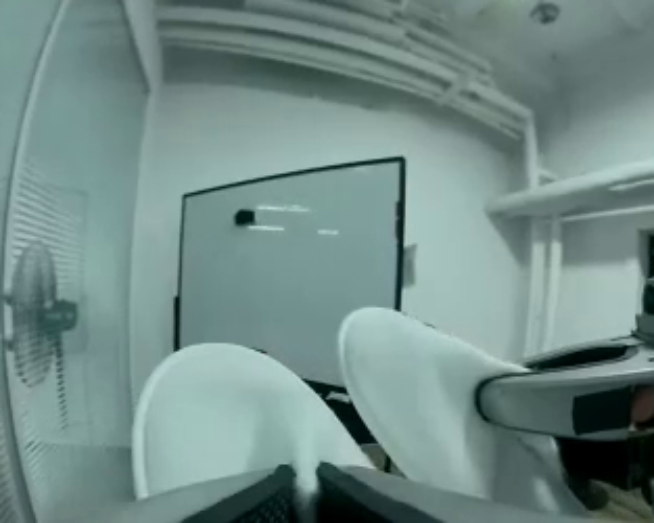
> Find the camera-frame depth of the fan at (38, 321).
25.0 in.
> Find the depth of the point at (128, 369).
57.0 in.
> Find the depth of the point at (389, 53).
76.4 in.
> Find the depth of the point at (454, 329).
96.4 in.
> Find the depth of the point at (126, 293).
57.2 in.
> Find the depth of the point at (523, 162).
103.7 in.
